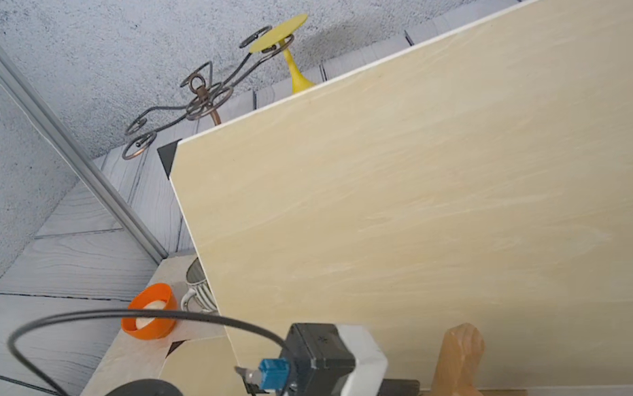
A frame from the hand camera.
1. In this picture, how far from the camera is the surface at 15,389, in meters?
About 0.730 m.
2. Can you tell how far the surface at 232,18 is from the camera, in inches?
The surface at 232,18 sits about 27.1 in away.
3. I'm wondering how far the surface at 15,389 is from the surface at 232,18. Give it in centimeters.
I'd say 68.7 cm.
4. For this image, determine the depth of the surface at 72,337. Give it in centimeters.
It's about 82.4 cm away.
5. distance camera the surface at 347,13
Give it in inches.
Approximately 25.2 in.
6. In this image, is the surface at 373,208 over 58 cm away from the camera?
no
